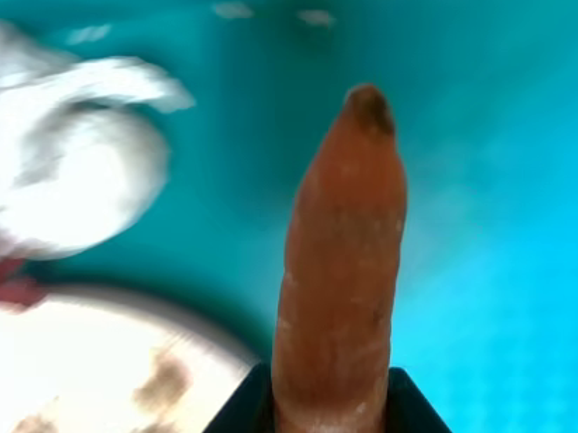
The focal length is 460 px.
Query: I need to know if point (546, 380) is closer than 10 centimetres to the camera. Answer yes or no.
Result: No
Query: Point (132, 345) and point (379, 133): which one is nearer to the camera?
Result: Point (379, 133)
Query: If you stretched a string from point (31, 264) straight to point (379, 133), how long would it be?
Result: 15.6 centimetres
Query: Determine the additional camera distance of point (21, 272) over point (538, 178).
Result: 2.4 centimetres
Query: Say the depth of point (31, 264).
Result: 17.7 centimetres
Query: How far away from the viewer does point (341, 391) sit?
Result: 7.6 centimetres
Query: Tell me how far it is between point (546, 380) and point (538, 178).
Result: 10.4 centimetres
